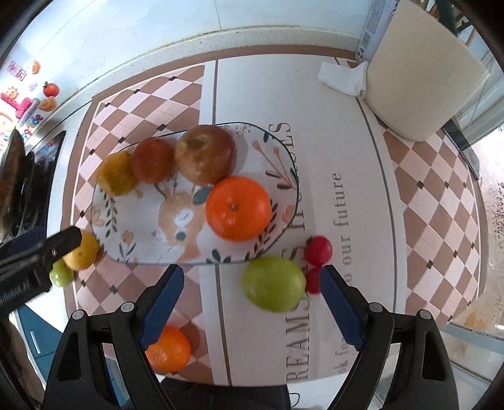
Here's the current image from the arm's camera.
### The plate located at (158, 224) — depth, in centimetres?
21.9

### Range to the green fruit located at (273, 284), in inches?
6.2

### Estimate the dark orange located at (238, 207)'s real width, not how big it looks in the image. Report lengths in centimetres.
5.9

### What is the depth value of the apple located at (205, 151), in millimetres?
168

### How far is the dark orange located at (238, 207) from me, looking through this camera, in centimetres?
16.4

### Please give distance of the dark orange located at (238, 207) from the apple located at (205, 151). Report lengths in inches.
2.4

